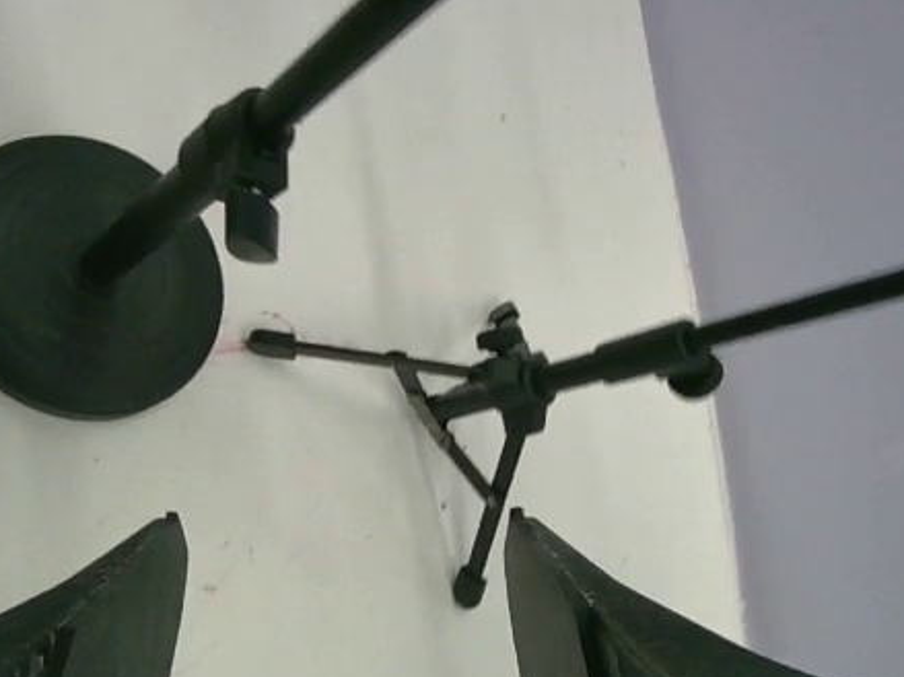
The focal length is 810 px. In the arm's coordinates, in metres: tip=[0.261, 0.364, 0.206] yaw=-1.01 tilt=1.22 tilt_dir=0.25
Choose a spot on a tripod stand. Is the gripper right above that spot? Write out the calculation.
Tripod stand: at (517, 383)
Going straight down, the gripper lands at: (19, 581)
Gap right in the picture ≈ 0.179 m
Gap up in the picture ≈ 0.088 m
Picture right, in the arm's axes = (cos(yaw), sin(yaw)) = (cos(-1.01), sin(-1.01)) = (0.532, -0.847)
Picture up, in the arm's axes = (-sin(yaw), cos(yaw)) = (0.847, 0.532)
Move = gap right · picture right + gap up · picture up = 0.179 · (0.532, -0.847) + 0.088 · (0.847, 0.532) = (0.170, -0.105) m
Target = tip + move = (0.261, 0.364) + (0.170, -0.105) = (0.431, 0.259) m
Length of the move = √(0.170² + (-0.105)²) = 0.200 m
Lined up (within 0.02 m)? 0.200 ≥ 0.02, so no
